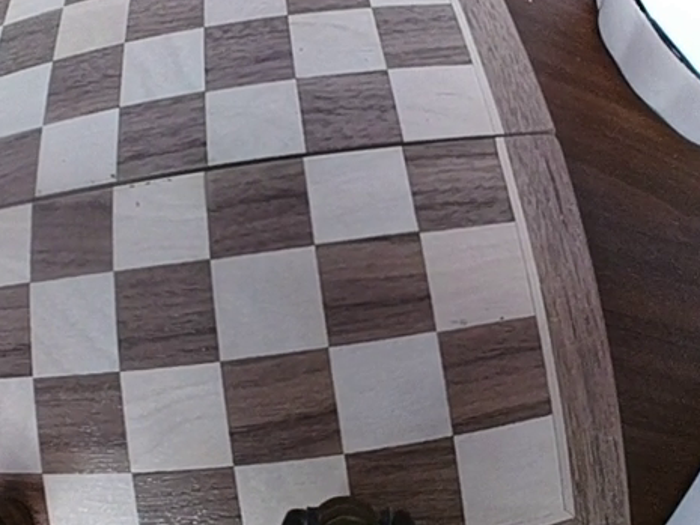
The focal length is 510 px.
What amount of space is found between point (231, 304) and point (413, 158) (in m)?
0.07

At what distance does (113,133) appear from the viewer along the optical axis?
0.504 ft

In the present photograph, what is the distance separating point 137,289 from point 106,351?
0.068 feet

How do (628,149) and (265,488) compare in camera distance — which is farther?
(628,149)

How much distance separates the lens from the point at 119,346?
0.14 meters

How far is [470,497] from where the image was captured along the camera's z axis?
0.427 ft

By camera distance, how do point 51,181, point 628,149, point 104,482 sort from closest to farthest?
point 104,482, point 51,181, point 628,149

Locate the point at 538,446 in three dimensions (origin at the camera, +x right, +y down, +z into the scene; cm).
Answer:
(5.4, 5.3, 13.4)

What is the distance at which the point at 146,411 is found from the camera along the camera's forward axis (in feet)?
0.43

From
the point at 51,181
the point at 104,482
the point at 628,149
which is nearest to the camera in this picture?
the point at 104,482

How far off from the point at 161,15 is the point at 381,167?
0.10 meters

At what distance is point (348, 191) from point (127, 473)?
0.345 ft

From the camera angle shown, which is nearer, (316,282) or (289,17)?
(316,282)

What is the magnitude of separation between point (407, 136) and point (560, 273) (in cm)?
6.4

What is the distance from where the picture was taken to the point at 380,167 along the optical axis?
0.15m

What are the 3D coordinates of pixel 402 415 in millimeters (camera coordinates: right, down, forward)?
(15, 42, 135)

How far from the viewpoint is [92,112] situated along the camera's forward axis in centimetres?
15.6

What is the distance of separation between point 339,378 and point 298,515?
55 millimetres

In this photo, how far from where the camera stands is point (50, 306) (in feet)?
0.45

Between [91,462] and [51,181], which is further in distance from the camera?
[51,181]

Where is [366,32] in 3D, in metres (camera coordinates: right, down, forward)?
(0.006, -0.081, 0.167)

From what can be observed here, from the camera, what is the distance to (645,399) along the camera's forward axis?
0.16 meters

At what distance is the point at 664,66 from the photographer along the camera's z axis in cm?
16.3
